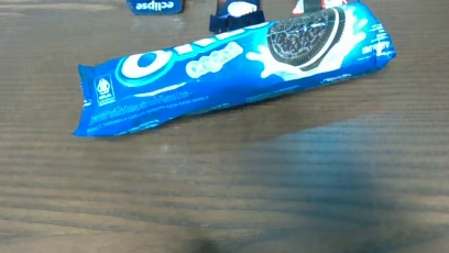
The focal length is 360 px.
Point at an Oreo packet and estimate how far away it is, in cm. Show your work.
Location: (271, 59)
Endpoints: (84, 104), (386, 33)
Span in the image = sqrt((386 - 84)**2 + (104 - 33)**2) = 310 px
Real span ~ 17.0 cm
Distance = focal length * real span / span in the image = 360 * 17.0 / 310 = 19.7 cm
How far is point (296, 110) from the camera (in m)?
0.221
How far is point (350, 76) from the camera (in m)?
0.213
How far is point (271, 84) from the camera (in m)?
0.199
